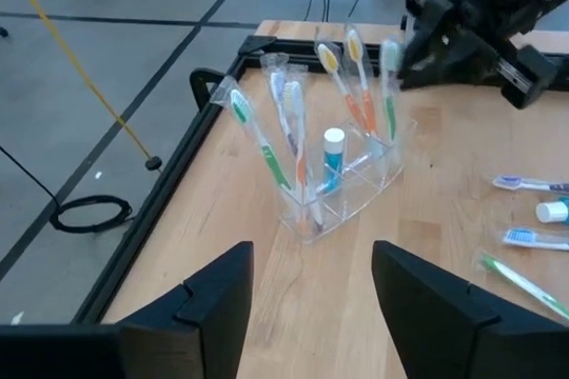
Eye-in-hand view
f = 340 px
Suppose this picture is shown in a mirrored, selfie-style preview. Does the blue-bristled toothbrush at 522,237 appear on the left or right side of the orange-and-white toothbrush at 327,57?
left
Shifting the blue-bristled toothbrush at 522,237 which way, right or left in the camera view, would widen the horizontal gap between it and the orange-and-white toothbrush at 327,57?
right
